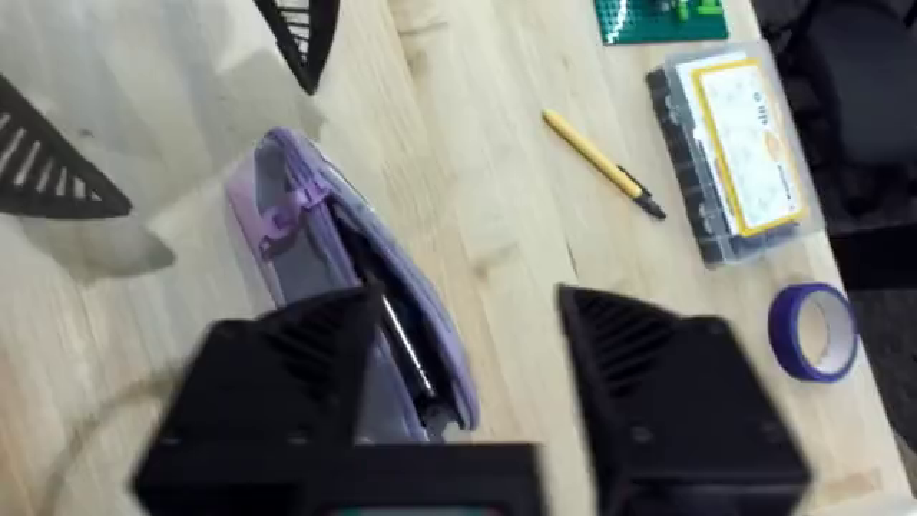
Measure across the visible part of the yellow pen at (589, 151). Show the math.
True span ≈ 14.9 cm
Opposite edges: (543, 111), (666, 217)
Span in pixels = √((666 - 543)² + (217 - 111)²) = 162 px
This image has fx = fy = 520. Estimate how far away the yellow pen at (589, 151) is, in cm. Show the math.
Distance from the camera = focal length × true span / span in pixels = 520 × 14.9 / 162 = 47.8 cm
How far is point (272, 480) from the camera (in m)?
0.098
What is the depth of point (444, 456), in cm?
10.1
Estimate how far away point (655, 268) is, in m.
0.476
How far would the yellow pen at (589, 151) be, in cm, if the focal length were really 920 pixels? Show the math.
Distance from the camera = focal length × true span / span in pixels = 920 × 14.9 / 162 = 84.6 cm
